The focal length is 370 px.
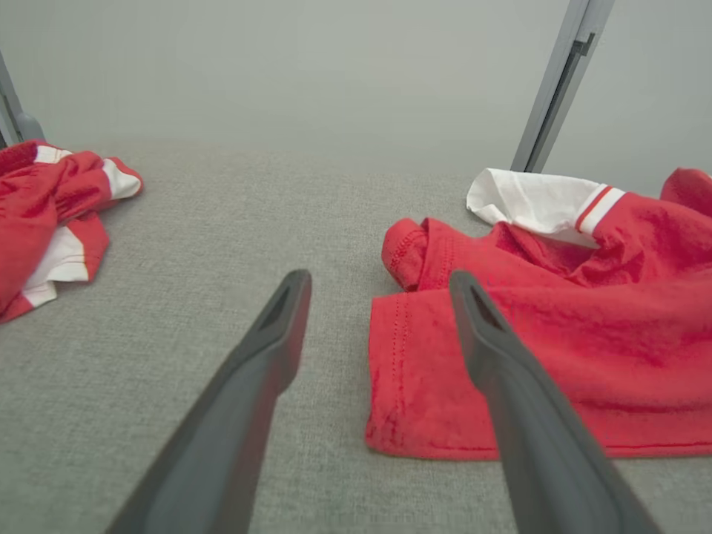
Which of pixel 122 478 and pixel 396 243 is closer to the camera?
pixel 122 478

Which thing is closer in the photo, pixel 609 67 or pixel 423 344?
pixel 423 344

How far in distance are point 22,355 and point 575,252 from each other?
12.92 inches

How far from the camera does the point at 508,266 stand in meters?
0.214

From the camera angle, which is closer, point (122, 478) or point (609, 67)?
point (122, 478)

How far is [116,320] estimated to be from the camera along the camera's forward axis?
20.7 centimetres

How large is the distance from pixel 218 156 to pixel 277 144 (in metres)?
0.369

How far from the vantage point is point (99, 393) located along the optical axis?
17.6 cm

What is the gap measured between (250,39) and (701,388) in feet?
2.387

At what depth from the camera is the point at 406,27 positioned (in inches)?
22.52

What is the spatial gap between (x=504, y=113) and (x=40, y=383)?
0.699 metres

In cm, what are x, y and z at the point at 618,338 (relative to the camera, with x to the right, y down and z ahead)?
(13.9, 3.8, 18.0)

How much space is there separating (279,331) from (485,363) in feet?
0.148

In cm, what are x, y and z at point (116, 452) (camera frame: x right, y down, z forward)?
(-9.9, 7.6, 15.8)

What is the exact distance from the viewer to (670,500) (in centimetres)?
14.6

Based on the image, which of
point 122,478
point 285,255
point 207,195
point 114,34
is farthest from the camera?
point 114,34

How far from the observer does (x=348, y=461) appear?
6.24 inches

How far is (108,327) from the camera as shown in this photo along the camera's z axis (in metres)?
0.203

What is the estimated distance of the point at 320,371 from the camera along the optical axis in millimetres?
187

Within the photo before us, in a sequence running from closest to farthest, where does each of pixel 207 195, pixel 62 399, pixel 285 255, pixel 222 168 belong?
pixel 62 399
pixel 285 255
pixel 207 195
pixel 222 168

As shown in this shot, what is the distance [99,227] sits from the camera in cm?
25.8

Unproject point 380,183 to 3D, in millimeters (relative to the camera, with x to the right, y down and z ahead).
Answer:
(24, -81, 351)

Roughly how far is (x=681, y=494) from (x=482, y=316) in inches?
6.28
